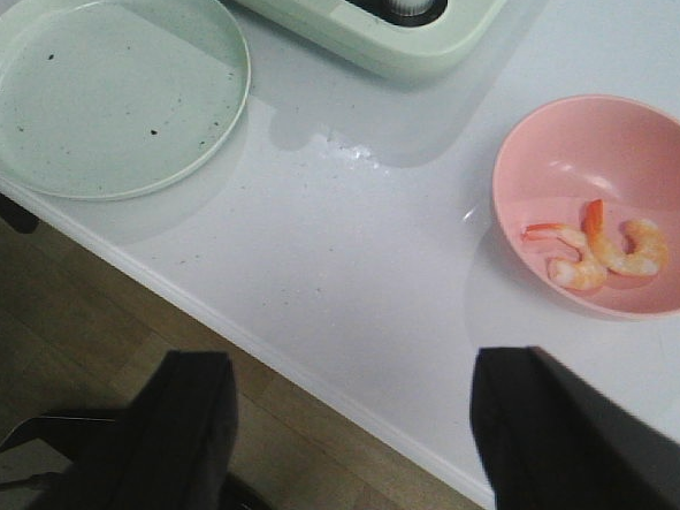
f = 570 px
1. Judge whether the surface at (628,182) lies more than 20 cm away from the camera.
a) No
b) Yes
b) Yes
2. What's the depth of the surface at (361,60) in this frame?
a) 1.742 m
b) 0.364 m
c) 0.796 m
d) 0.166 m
b) 0.364 m
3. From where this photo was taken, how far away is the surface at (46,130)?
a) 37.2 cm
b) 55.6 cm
a) 37.2 cm
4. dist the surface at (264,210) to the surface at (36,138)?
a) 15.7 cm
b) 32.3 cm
a) 15.7 cm
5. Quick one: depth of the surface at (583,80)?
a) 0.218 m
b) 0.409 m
b) 0.409 m
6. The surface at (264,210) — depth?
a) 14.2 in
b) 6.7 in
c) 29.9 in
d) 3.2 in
a) 14.2 in
